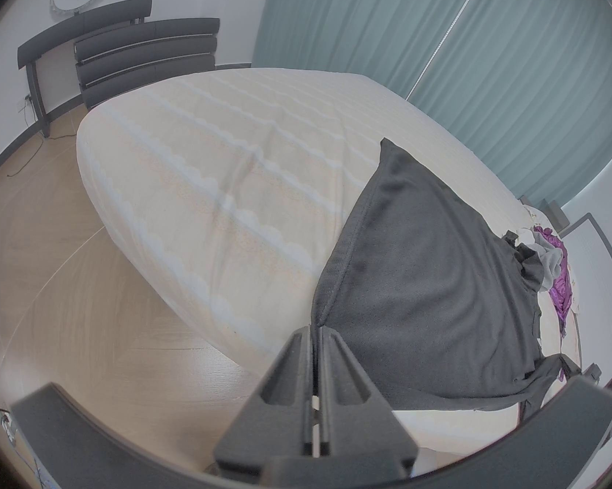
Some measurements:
In the comparison between the surface at (203, 347) and the surface at (372, 166), the closer to the camera is the surface at (372, 166).
The camera sees the surface at (452, 231) at a depth of 0.251 m.
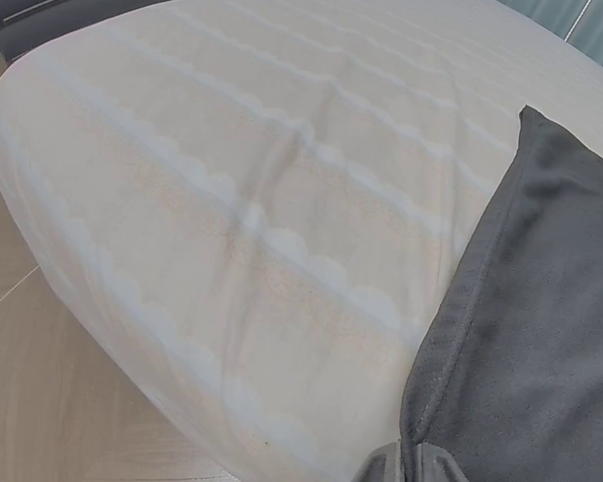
In the comparison between the surface at (202, 262) and the surface at (163, 36), the closer to the camera is the surface at (202, 262).
The camera sees the surface at (534, 102) at a depth of 0.369 m.
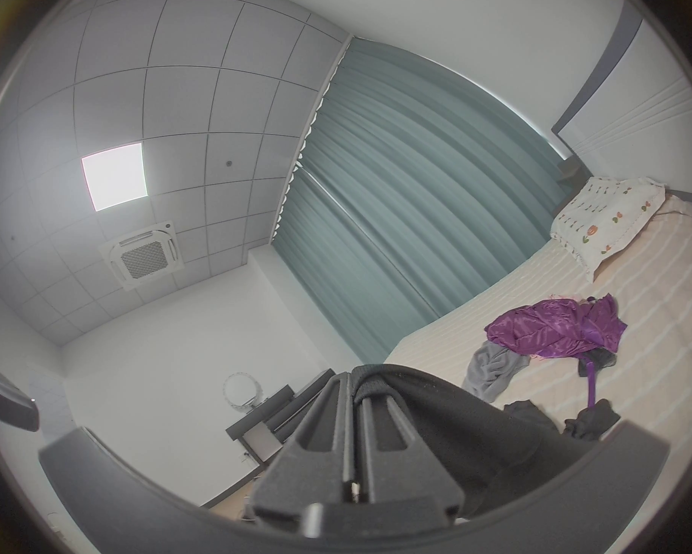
The camera sees the surface at (367, 258) at a depth of 2.211 m.
